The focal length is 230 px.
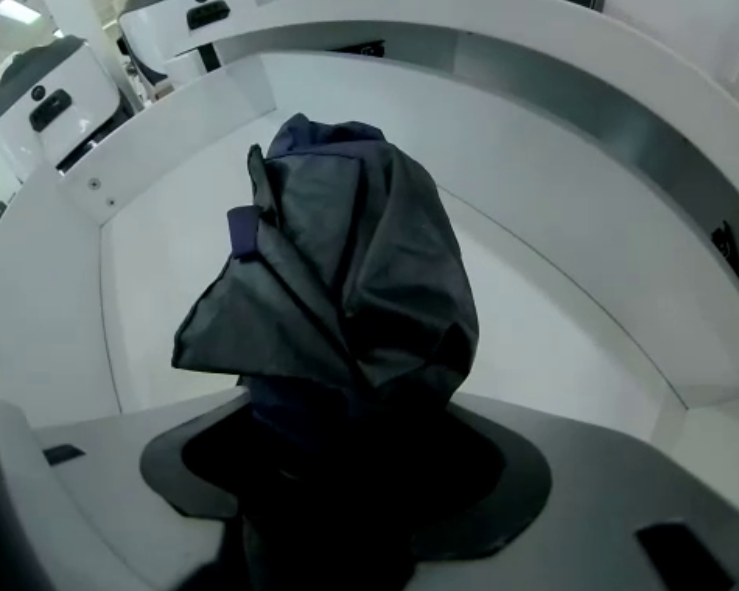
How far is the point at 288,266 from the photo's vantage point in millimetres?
72

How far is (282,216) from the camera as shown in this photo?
7.7 cm

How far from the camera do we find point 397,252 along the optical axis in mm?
76

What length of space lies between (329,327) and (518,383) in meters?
0.118

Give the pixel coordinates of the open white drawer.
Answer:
(553, 324)

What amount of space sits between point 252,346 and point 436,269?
66 mm

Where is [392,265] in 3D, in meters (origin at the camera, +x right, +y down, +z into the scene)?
(0.008, -0.010, 0.076)

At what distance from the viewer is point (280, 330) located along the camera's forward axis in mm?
70

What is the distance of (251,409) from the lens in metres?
0.080

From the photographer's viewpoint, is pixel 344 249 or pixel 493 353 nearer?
pixel 344 249

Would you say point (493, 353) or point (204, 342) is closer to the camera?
point (204, 342)

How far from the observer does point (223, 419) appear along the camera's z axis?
6.8cm

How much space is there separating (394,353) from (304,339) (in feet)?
0.096

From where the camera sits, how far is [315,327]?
0.072 metres

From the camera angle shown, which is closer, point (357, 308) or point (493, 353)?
point (357, 308)

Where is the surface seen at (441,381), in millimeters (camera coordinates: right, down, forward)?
(25, 30, 80)

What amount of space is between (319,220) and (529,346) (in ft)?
0.456

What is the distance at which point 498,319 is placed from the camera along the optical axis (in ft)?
0.455
